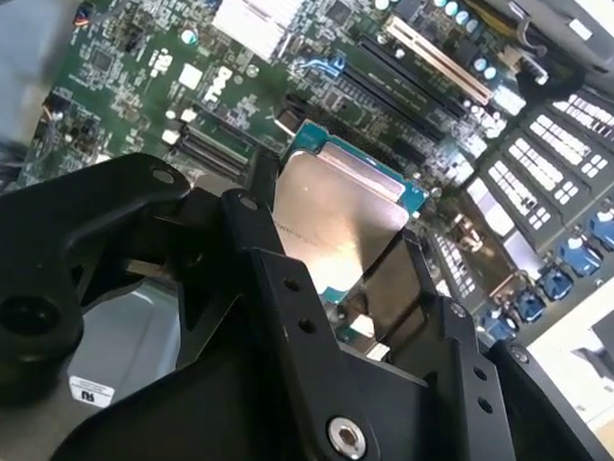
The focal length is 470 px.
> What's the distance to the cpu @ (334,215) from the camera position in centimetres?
14.8 centimetres.
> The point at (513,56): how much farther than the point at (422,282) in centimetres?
16.3 centimetres.
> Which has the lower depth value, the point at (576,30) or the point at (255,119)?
The point at (576,30).
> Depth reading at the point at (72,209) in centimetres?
8.4 centimetres.
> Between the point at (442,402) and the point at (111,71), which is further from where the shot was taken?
The point at (111,71).
